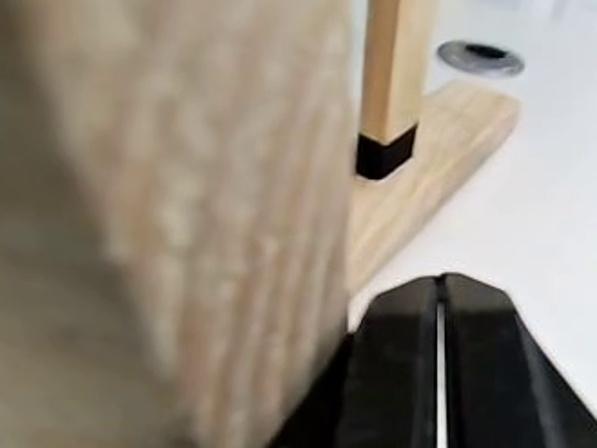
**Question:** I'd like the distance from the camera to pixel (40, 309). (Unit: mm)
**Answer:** 68

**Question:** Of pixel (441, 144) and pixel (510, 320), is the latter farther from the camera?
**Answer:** nope

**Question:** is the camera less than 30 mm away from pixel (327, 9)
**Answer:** nope

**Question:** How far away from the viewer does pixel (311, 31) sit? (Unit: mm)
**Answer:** 69

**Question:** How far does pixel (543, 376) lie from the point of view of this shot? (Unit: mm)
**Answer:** 63

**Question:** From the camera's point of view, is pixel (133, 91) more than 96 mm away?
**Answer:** nope

